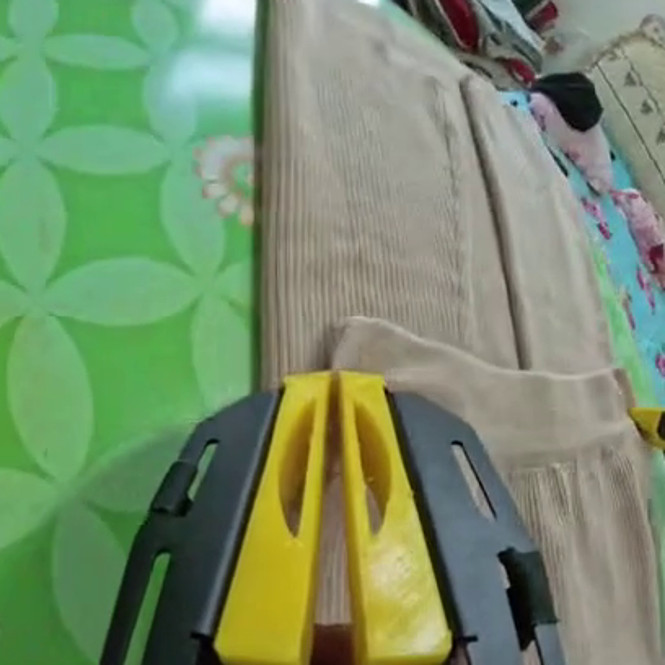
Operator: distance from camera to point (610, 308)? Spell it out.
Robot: fifty-one centimetres
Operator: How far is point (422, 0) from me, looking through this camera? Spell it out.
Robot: one hundred one centimetres
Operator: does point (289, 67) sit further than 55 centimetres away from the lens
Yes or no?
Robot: no
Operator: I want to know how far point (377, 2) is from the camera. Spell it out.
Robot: forty-five centimetres
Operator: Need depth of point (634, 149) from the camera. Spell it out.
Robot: two hundred sixteen centimetres
